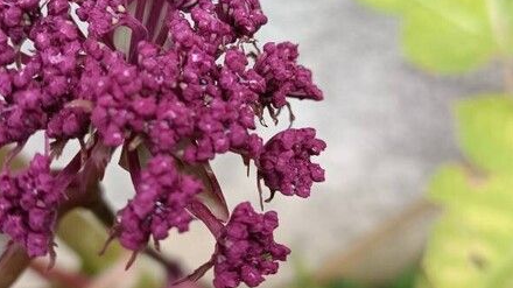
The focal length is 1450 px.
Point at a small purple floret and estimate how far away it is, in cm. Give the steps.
Pixel: (28, 205)
Endpoints: (28, 254), (36, 154)
Apparent span = sqrt((36 - 28)^2 + (254 - 154)^2) = 100 px
Physical span ≈ 1.9 cm
Distance from the camera = focal length * physical span / apparent span = 1450 * 1.9 / 100 = 27.6 cm
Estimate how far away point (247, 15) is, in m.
0.280
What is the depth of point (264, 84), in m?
0.277
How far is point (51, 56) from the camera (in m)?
0.268
